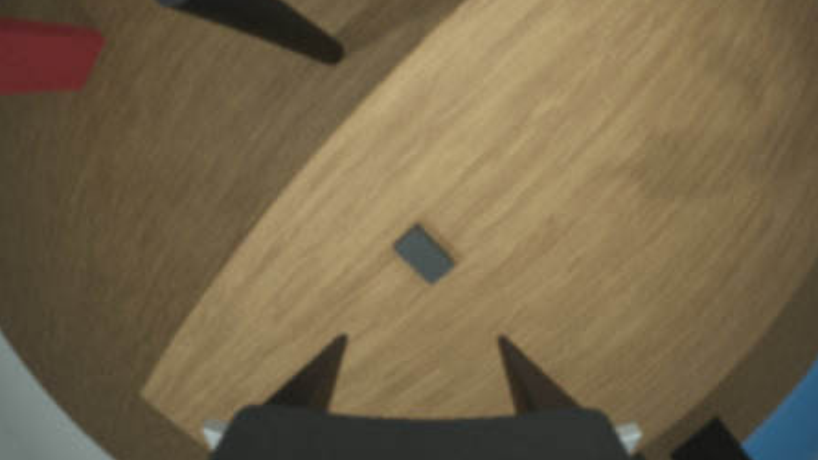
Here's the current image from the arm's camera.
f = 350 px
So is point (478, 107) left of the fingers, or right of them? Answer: Right
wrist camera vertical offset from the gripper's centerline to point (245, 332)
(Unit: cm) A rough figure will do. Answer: 19cm down
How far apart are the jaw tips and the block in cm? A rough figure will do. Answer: 24cm
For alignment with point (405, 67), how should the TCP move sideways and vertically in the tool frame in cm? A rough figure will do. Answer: 2cm left, 15cm up
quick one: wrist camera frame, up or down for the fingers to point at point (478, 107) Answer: Up
